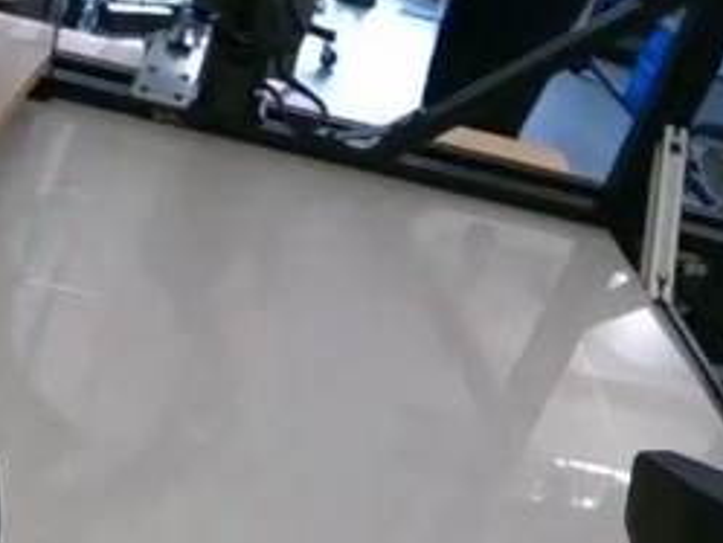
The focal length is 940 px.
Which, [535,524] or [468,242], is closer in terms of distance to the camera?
[535,524]

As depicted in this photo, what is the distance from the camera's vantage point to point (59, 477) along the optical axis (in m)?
0.428

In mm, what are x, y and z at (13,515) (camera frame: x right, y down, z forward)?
(-156, 109, 398)

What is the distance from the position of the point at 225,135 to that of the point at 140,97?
0.273 feet

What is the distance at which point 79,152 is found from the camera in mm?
742

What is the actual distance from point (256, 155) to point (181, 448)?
16.90 inches

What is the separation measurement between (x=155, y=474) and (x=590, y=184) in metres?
0.656

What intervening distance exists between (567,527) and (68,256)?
347 millimetres

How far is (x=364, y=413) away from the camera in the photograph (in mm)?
560

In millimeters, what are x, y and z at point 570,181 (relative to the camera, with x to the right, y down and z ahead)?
(201, -87, 975)

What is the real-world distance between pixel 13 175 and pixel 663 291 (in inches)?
22.10

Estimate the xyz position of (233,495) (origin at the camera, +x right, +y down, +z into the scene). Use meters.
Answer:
(-0.065, 0.112, 0.461)

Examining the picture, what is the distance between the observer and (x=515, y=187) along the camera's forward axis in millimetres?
946

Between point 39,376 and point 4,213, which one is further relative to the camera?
point 4,213

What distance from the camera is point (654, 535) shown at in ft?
0.348

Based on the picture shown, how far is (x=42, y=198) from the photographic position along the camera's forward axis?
2.148ft

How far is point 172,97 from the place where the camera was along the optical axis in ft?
2.728

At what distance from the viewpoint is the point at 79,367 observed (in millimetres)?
505

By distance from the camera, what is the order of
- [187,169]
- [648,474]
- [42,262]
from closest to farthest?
1. [648,474]
2. [42,262]
3. [187,169]

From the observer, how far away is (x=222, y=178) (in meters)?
0.786

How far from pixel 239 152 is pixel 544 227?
29.9 cm

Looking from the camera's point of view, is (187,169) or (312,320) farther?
(187,169)

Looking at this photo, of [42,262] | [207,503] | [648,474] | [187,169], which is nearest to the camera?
[648,474]
